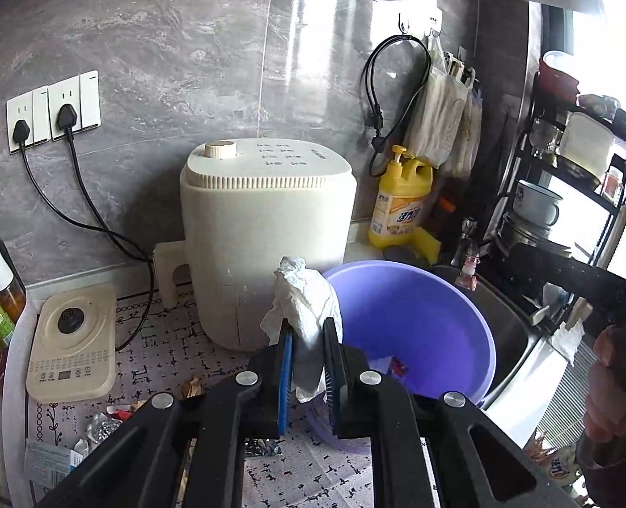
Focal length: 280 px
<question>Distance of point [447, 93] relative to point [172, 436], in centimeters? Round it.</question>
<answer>67</answer>
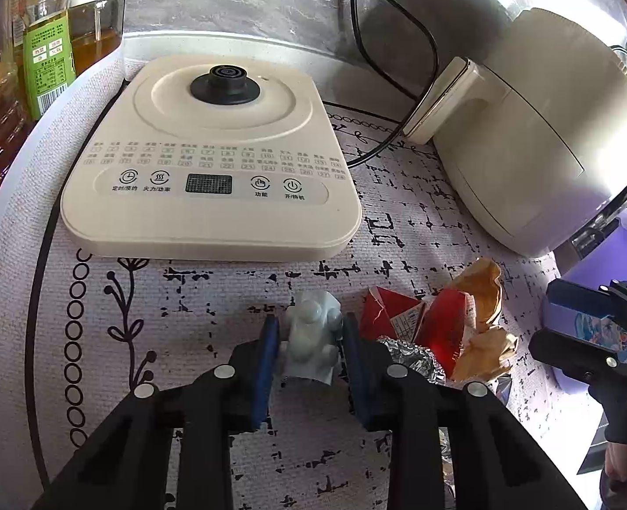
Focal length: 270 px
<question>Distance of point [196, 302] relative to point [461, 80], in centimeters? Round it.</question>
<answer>26</answer>
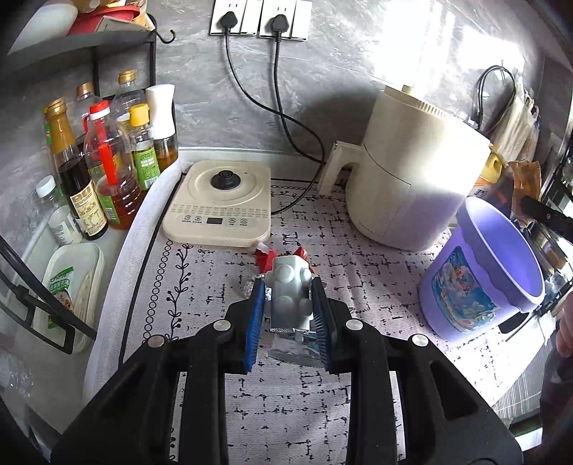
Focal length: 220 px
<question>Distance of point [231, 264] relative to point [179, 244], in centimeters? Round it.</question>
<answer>9</answer>
